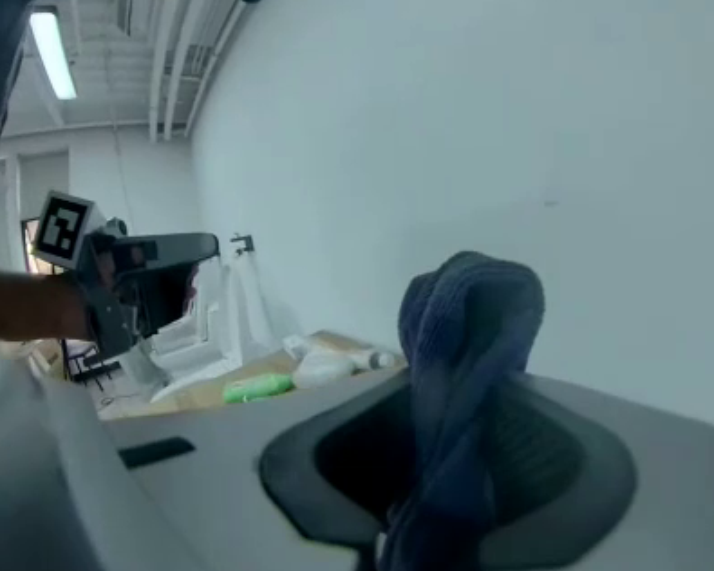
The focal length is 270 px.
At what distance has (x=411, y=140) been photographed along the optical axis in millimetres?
576

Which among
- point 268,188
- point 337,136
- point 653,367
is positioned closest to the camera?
point 653,367

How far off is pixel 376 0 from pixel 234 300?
1.40 metres

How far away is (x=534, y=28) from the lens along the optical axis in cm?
28.1

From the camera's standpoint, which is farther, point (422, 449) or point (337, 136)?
point (337, 136)

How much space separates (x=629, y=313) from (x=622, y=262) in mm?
94

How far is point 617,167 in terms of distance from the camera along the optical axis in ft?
0.88

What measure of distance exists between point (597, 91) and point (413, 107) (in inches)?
15.88

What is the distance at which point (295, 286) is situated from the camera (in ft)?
4.24

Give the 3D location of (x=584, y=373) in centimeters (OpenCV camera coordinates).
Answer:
(41.9, 19.2, 40.4)

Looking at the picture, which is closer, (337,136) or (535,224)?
(535,224)

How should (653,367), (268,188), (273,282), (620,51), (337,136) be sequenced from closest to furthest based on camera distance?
(620,51) → (653,367) → (337,136) → (268,188) → (273,282)

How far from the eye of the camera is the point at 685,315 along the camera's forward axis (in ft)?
0.77

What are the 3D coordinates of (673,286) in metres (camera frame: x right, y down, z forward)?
(0.480, 0.027, 0.245)

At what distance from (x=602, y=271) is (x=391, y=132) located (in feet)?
1.88

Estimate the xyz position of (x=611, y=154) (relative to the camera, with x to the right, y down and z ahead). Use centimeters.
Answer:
(38.4, -19.8, 26.7)

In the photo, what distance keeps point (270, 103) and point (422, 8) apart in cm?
88.2

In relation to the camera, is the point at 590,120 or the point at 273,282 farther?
the point at 273,282

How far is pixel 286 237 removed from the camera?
4.037 feet

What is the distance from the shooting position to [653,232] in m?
0.25

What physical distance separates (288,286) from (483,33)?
124.8cm

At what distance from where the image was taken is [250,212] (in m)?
1.53

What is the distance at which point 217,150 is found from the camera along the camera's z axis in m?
1.88
